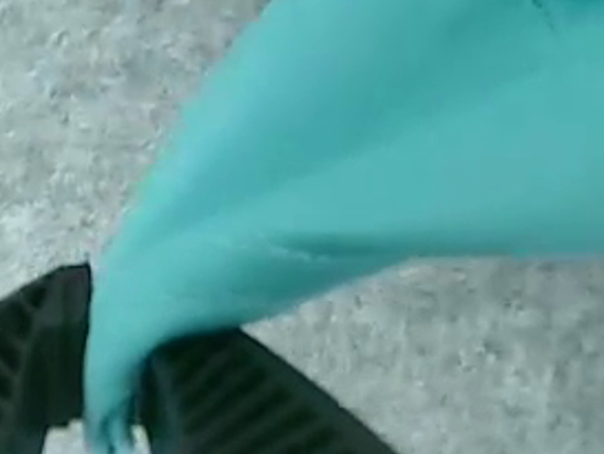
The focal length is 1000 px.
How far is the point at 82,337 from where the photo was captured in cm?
12.0

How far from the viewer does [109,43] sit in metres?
0.202

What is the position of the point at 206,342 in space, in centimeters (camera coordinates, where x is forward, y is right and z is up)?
(12.0, -1.1, -1.4)

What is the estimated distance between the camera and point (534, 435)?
0.220 m

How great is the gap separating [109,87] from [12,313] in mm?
95

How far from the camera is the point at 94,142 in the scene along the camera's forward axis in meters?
0.207

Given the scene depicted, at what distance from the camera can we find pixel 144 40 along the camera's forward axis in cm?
20.2

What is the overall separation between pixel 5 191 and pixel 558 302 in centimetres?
11.7

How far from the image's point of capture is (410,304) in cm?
21.4

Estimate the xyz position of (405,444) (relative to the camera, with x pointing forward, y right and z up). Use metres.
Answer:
(0.222, 0.021, -0.045)

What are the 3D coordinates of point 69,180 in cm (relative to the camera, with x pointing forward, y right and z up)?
(21.0, -4.9, 1.0)

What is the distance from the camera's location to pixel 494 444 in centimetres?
22.1

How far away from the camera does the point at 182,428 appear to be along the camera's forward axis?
0.107 meters

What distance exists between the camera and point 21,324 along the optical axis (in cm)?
11.6
